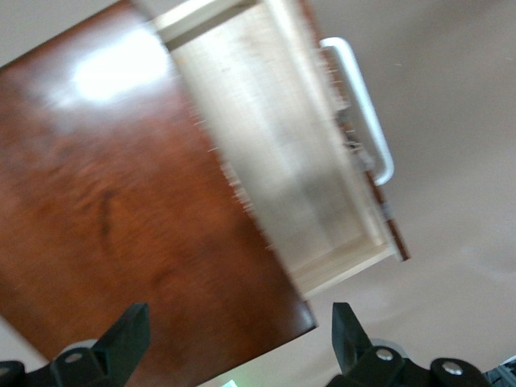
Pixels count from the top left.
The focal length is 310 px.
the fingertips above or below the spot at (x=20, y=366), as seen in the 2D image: above
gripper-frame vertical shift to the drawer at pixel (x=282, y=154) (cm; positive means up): +9.3
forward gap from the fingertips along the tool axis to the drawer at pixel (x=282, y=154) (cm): 20.0
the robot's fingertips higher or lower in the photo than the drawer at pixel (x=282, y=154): lower
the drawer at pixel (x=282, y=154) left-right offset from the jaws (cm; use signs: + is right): +3.5
